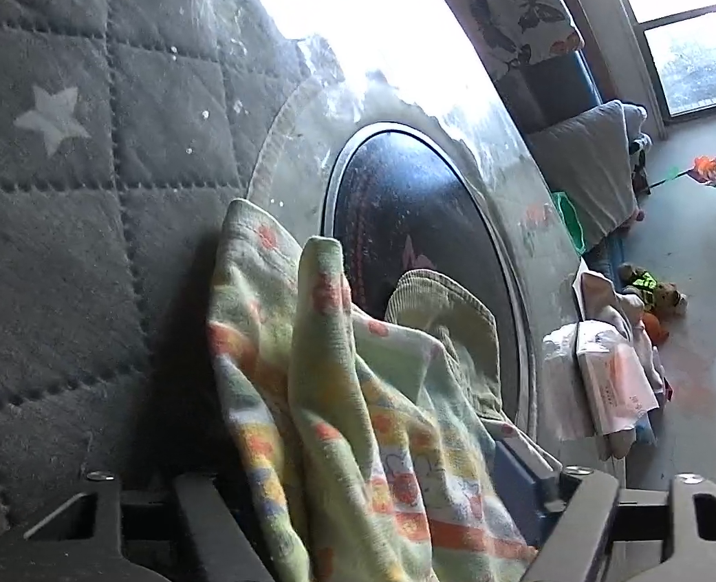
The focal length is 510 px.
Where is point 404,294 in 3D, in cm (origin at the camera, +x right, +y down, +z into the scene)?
(2.4, 0.2, 25.9)

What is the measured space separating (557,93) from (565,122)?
12.6cm

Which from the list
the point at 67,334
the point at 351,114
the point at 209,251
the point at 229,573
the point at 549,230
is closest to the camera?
the point at 229,573

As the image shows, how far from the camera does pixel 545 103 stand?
1.893 metres

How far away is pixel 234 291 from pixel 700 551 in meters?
0.134

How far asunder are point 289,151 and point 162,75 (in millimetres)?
70

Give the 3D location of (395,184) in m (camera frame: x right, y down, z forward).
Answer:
(0.022, -0.062, 0.296)

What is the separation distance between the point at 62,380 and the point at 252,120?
130mm

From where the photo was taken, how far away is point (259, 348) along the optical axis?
0.142m

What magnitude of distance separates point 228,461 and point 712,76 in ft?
11.137

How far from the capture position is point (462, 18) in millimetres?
1566

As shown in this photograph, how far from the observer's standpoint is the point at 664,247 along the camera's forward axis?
223.4 centimetres

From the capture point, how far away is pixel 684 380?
1.801m

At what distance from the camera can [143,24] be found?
162 millimetres

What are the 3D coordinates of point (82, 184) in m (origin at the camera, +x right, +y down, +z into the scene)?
(-0.082, -0.032, 0.134)

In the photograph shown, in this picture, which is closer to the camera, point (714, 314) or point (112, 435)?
point (112, 435)

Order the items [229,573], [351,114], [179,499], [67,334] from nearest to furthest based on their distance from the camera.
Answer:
1. [229,573]
2. [179,499]
3. [67,334]
4. [351,114]

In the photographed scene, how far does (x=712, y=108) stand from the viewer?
97.54 inches

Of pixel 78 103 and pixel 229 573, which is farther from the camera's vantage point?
pixel 78 103

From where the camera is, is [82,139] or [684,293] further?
[684,293]

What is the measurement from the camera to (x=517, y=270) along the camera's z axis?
443mm

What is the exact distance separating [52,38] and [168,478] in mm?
144

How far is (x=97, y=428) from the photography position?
4.83 inches
